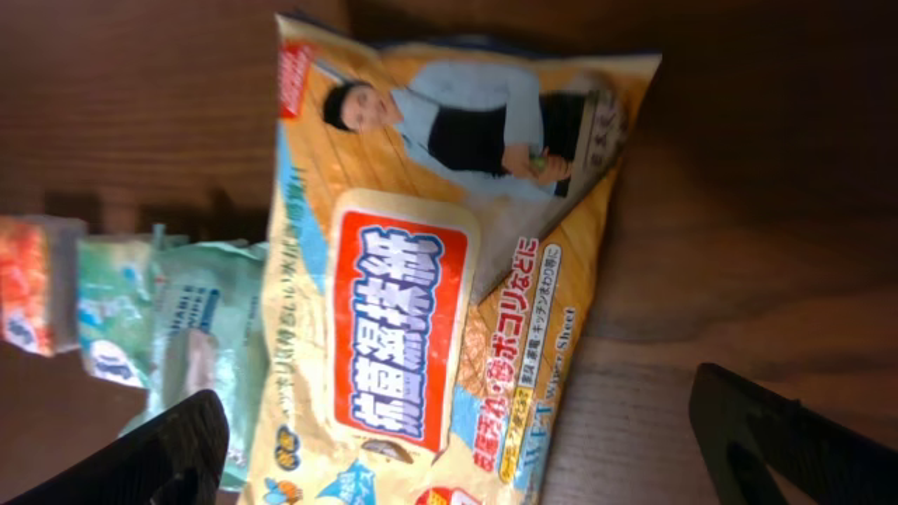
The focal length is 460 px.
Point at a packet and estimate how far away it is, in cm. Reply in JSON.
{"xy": [451, 145], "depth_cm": 14.1}
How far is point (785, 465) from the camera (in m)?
0.066
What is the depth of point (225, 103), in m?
0.220
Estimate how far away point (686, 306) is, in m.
0.155
